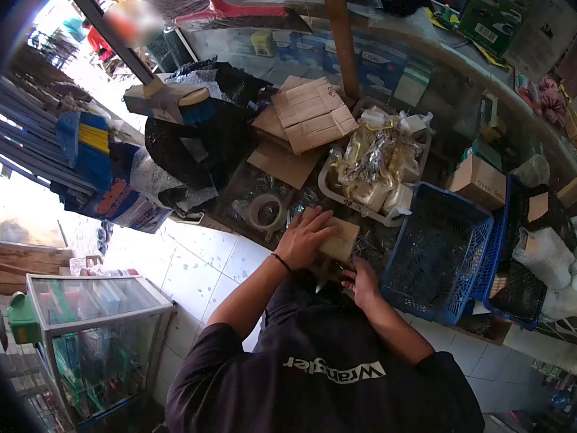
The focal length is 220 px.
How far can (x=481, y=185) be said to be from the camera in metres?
0.349

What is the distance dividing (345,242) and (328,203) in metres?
0.169

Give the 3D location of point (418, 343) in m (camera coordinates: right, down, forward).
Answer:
(0.248, 0.248, 0.325)

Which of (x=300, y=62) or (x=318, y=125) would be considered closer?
(x=318, y=125)

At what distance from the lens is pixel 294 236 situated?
1.433 ft

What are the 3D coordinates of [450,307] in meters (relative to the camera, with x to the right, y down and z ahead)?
(0.409, 0.234, 0.420)

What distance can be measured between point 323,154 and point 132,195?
593mm

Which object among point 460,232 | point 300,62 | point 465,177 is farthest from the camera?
point 300,62

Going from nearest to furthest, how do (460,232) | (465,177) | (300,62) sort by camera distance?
(465,177)
(460,232)
(300,62)

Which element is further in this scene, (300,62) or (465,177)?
(300,62)

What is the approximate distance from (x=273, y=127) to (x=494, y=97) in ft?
2.235

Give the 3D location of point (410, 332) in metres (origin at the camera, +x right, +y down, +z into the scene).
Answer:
(0.236, 0.231, 0.345)

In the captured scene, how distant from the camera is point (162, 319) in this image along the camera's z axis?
1238 mm

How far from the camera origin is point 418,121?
47.6 centimetres

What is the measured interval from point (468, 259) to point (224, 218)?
69.1cm

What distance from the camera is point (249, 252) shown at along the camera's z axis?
1.374 m

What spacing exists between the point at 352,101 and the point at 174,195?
539 mm

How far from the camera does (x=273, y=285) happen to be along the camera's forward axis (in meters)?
0.396

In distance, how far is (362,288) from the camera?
1.355 feet

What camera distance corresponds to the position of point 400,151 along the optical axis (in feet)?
1.587

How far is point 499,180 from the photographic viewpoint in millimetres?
348

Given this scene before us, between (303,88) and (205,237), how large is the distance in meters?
1.220
